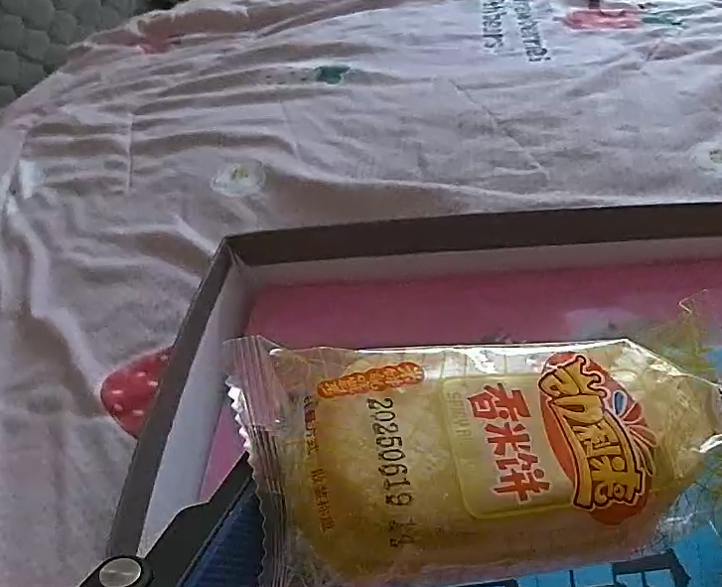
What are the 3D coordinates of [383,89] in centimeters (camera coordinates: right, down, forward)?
(1.2, -13.9, 40.8)

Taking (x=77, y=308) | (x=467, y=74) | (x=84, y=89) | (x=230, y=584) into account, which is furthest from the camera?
(x=84, y=89)

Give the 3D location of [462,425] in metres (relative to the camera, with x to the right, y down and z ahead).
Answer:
(0.017, 0.022, 0.102)

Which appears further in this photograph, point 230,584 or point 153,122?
point 153,122

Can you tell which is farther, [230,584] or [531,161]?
[531,161]

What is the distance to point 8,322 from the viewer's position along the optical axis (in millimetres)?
312

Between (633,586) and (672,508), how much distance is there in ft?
0.248

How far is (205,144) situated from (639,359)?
1.136ft

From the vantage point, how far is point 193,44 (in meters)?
0.580

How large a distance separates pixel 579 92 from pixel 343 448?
13.13 inches

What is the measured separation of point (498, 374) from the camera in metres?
0.110

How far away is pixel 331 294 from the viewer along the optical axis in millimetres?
272

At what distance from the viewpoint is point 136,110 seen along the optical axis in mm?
478

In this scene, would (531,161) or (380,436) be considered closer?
(380,436)

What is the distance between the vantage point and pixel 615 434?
10.2 centimetres

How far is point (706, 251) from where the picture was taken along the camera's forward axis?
0.237 meters

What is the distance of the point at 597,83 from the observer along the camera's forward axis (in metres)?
0.366

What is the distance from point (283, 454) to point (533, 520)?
4.3cm

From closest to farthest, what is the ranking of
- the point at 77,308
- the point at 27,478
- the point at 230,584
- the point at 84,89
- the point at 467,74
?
the point at 230,584 < the point at 27,478 < the point at 77,308 < the point at 467,74 < the point at 84,89

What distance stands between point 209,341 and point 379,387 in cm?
15.6

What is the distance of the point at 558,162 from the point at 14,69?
714mm

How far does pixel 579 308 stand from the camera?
0.238 meters

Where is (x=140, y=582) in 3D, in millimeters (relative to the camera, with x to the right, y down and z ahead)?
(-35, 41, 79)
